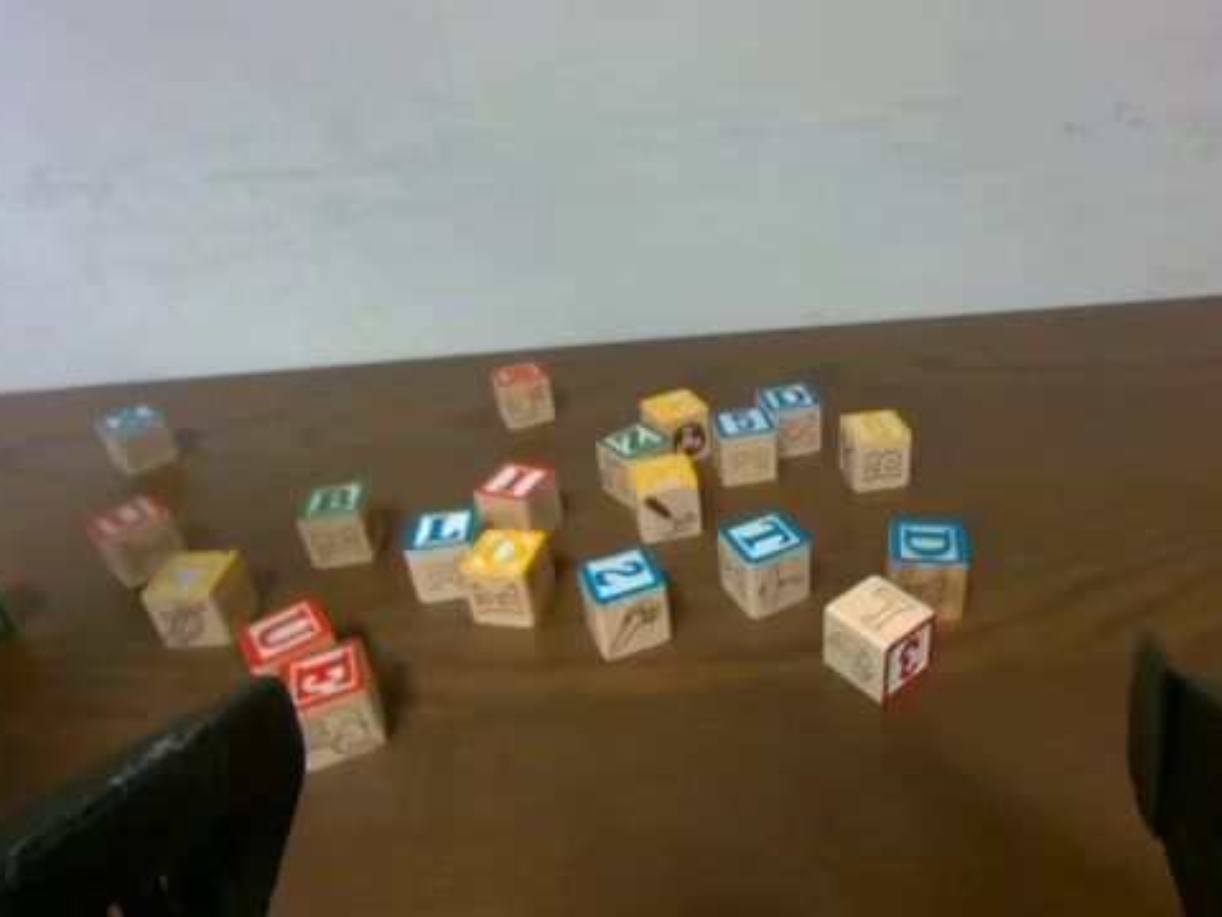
In image coordinates, is the blue-faced cube at 759,543 located right or left of the yellow block at 505,548? Right.
Is a gripper opening of 0.06 m wide enough to fit around the blue-faced cube at 759,543? Yes.
